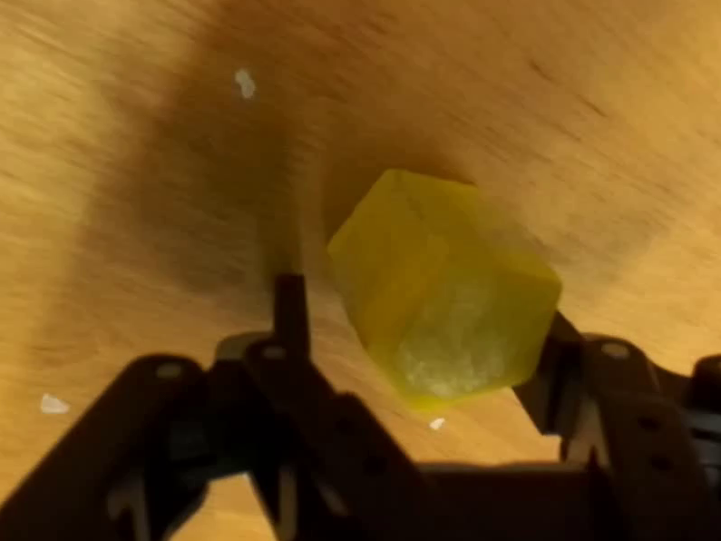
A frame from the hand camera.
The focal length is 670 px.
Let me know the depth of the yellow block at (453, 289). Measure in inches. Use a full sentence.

The yellow block at (453, 289) sits 4.6 inches from the camera.

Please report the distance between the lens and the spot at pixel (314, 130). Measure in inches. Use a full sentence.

The spot at pixel (314, 130) lies at roughly 5.9 inches from the camera.

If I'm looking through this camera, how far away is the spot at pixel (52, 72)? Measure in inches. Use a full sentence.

The estimated depth of the spot at pixel (52, 72) from the camera is 5.1 inches.

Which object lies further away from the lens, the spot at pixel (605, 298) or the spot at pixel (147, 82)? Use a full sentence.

Of the spot at pixel (605, 298) and the spot at pixel (147, 82), the more distant from the viewpoint is the spot at pixel (605, 298).

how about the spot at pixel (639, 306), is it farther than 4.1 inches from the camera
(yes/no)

yes

